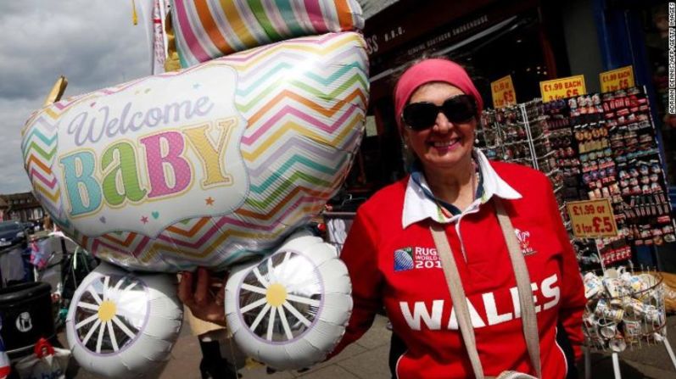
Physically, the black sunglasses is about 138 millimeters in length.
The width of the yellow price tag at (592, 219) is 217 millimeters.
Between the white collar and the yellow price tag at (592, 219), the lens is nearest to the white collar.
